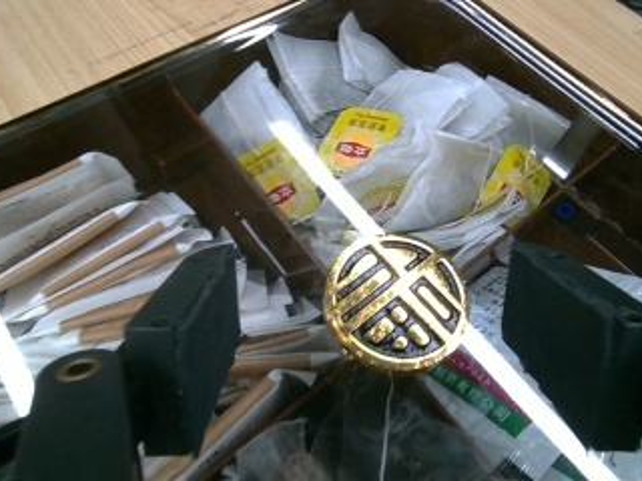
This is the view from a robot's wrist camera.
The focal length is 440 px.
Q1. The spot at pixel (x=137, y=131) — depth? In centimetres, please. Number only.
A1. 17.1

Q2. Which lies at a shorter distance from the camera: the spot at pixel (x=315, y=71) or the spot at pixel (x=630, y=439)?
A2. spot at pixel (x=630, y=439)

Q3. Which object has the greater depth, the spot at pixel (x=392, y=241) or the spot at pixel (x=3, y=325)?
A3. spot at pixel (x=3, y=325)

